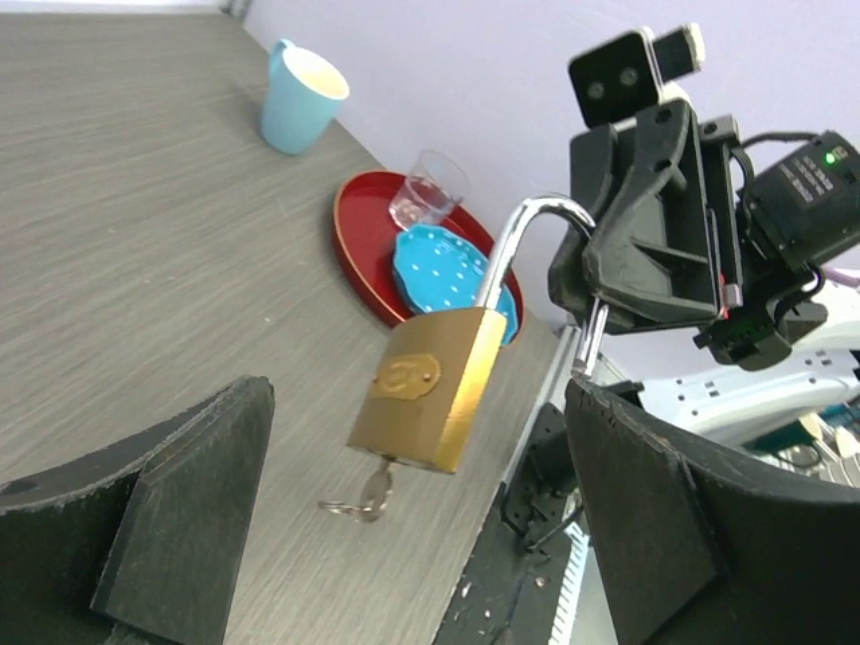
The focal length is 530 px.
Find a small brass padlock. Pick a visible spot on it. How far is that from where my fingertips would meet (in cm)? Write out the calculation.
Where the fingertips would meet: pixel (419, 390), depth: about 14.9 cm
Small brass padlock: pixel (432, 376), depth: about 15.7 cm
Ahead = object depth - fingertip depth = 15.7 - 14.9 = 0.8 cm
Right of the fingertips: about 0.4 cm
Down from the fingertips: about -0.3 cm
Distance = sqrt(ahead^2 + right^2 + down^2) = sqrt(0.8^2 + 0.4^2 + (-0.3)^2) = 0.9 cm
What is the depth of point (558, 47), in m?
0.666
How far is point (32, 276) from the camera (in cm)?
39.5
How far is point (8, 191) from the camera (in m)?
0.423
